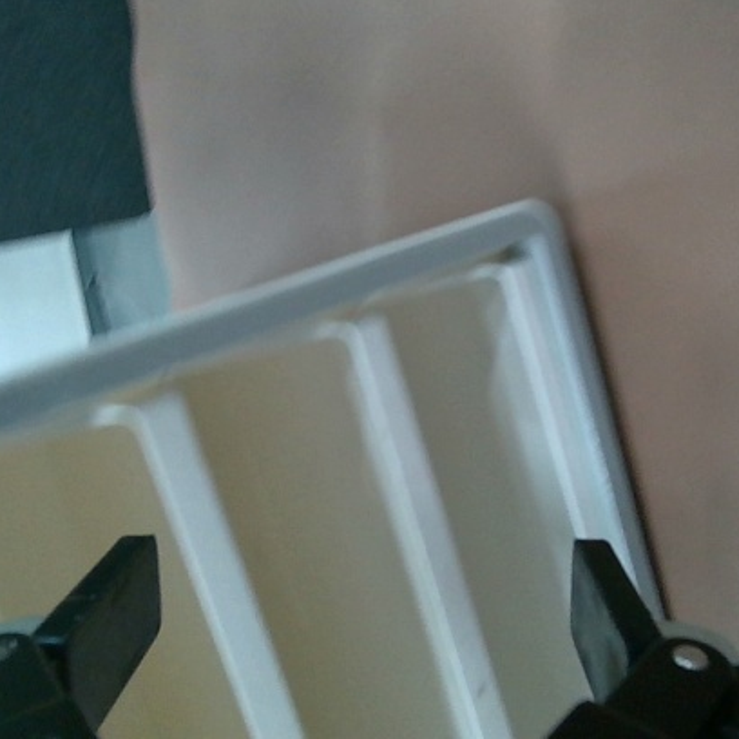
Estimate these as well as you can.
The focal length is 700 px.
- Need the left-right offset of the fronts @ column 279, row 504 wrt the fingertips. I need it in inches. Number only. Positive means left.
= +1.2
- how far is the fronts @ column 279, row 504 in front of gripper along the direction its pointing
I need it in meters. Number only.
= 0.059
